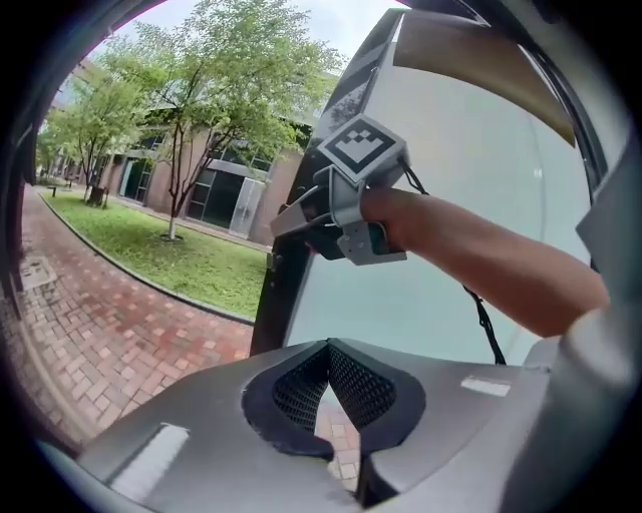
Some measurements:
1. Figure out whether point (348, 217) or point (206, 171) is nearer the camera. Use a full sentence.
Comparing how far point (206, 171) and point (348, 217) are from the camera, the nearer is point (348, 217).
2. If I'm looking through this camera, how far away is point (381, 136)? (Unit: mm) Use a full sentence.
In camera coordinates, point (381, 136) has a depth of 118 mm.
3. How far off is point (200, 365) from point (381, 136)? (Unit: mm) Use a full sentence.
The actual distance between point (381, 136) and point (200, 365) is close to 1470 mm.
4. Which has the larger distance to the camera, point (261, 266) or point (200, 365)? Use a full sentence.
When point (261, 266) and point (200, 365) are compared by camera distance, the farther is point (261, 266).
